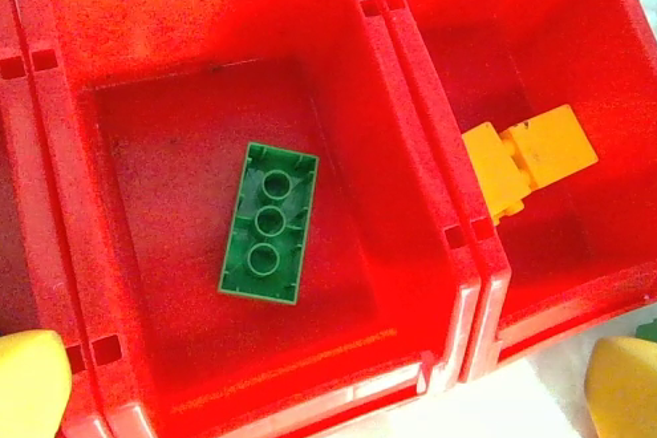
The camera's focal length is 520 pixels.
**Question:** A guess about which side of the long green brick located at x=268, y=222 the yellow-orange brick located at x=526, y=159 is on turned out incorrect. Which side was guessed, right or left?
[A] right [B] left
**Answer:** B

**Question:** From the viewpoint of someone facing the lens, which side is the long green brick located at x=268, y=222 on when compared to the yellow-orange brick located at x=526, y=159, right or left?
[A] left [B] right
**Answer:** B

